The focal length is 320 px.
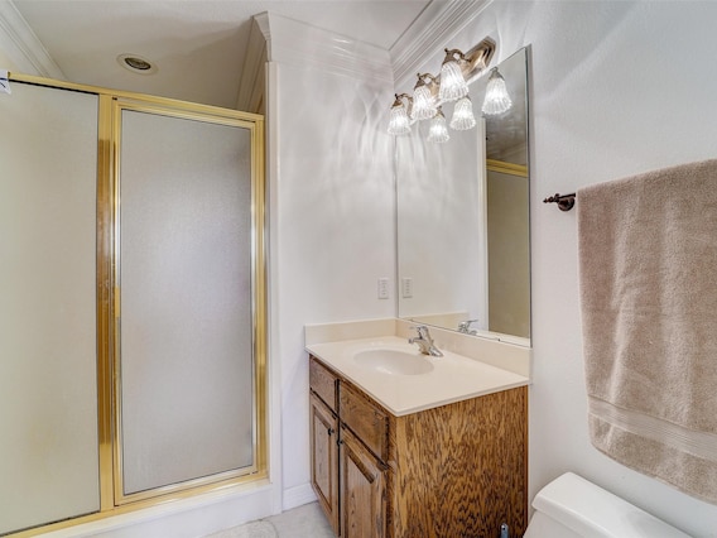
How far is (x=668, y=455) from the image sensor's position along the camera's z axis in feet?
2.38

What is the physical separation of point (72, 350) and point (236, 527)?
3.73 ft

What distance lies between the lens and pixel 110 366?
4.91ft

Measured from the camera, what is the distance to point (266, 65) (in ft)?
5.63

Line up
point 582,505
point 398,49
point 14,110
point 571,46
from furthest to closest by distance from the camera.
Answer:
point 398,49 → point 14,110 → point 571,46 → point 582,505

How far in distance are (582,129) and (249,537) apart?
2.16 meters

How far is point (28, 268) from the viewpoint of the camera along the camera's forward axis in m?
1.41

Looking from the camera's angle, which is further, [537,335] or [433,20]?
[433,20]

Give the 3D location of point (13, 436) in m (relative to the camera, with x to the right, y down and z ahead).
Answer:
(-1.47, 0.71, 1.39)

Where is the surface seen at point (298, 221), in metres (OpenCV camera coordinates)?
(-0.33, -0.26, 1.77)

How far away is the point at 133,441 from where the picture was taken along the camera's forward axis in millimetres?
1529

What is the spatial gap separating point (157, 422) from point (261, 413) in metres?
0.48

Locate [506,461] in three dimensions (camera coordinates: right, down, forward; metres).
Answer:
(0.54, 0.70, 1.16)

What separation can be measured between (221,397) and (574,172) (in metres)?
1.84

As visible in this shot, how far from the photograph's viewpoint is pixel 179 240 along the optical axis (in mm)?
1610

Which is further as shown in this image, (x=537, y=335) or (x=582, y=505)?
(x=537, y=335)

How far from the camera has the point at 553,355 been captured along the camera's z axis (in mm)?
1118

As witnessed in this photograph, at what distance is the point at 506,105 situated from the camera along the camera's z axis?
1.27 meters

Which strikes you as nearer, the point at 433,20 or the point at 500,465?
the point at 500,465

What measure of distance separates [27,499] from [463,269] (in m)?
2.19

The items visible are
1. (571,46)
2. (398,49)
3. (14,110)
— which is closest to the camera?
(571,46)

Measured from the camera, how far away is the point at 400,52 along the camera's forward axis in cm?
184

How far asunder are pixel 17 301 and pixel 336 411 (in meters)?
1.44
